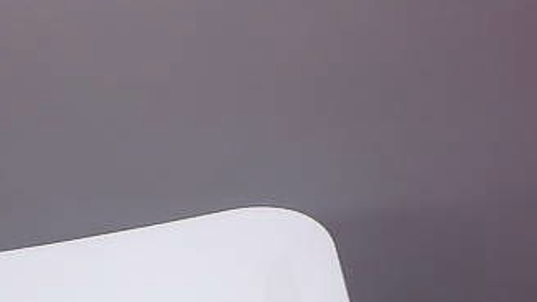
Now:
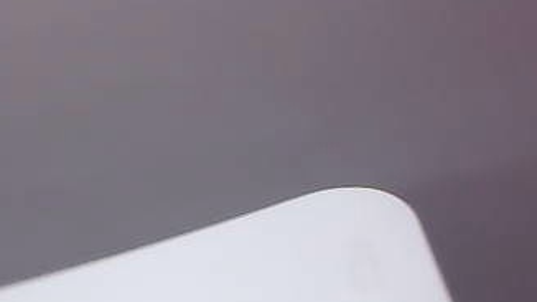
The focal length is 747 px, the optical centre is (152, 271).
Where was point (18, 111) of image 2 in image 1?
out of view
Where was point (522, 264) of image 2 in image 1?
[422, 301]
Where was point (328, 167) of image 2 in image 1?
[255, 185]
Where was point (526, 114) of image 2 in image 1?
[442, 161]
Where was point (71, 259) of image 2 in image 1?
out of view
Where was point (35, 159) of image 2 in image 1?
out of view
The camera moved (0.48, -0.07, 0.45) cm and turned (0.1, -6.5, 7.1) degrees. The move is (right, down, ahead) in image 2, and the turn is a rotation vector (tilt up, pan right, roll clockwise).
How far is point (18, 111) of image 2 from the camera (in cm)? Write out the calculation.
Same point in image 1: out of view, so can't triangulate
Depth ≈ 78.8 cm
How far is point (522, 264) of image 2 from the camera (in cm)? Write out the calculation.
Same point in image 1: (422, 301)
Lens distortion: small
Without the rotation = (422, 301) rotated by (-0.1, 6.5, -7.1) degrees = (524, 263)
Shift in x = 524 - 522 = 2 px, too small to triangulate
Depth ≈ 90.7 cm
